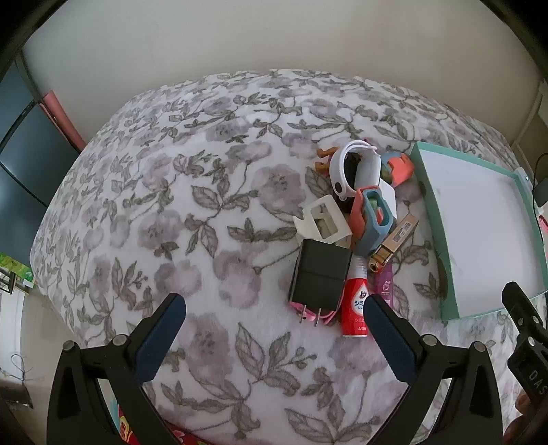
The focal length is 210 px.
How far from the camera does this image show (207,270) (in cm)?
21.5

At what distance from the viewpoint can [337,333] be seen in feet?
0.567

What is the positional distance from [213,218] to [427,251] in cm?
25.2

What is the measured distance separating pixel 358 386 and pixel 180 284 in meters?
0.210

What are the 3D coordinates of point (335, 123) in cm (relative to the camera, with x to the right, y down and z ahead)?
(9.9, -17.8, 29.0)

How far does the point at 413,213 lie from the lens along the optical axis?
212 mm

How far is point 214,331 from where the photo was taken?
7.35 inches

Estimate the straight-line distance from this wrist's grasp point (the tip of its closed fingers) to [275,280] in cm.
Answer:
7.2

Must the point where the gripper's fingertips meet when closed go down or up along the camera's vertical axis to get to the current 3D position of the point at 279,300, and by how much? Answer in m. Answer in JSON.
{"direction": "down", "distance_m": 0.027}

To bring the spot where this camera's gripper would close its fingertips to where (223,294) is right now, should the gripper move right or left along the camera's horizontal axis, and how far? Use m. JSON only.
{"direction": "left", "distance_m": 0.049}

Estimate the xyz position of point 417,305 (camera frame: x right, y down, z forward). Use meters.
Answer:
(0.148, 0.072, 0.169)

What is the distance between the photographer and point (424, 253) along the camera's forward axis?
0.625 feet

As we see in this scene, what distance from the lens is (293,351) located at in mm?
171

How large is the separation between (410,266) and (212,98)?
0.479m

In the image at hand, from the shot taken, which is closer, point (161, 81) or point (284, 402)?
point (284, 402)

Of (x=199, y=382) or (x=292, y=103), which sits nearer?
(x=199, y=382)

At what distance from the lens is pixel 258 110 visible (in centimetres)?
32.9

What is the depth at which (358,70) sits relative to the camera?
0.361m

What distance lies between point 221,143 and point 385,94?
0.355 metres

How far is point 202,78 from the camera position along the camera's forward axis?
1.509 feet

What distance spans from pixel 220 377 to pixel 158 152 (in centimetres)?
35.3

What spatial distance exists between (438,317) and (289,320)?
16.2cm

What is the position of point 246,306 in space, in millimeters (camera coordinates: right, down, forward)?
(-26, 69, 194)

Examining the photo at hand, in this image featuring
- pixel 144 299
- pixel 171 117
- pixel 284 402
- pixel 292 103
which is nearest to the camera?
pixel 284 402

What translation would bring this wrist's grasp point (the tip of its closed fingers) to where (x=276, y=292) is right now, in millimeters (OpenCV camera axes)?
(4, 20, 67)

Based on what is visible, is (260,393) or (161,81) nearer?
(260,393)

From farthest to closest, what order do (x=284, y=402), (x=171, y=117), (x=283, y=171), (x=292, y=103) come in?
(x=171, y=117) > (x=292, y=103) > (x=283, y=171) > (x=284, y=402)
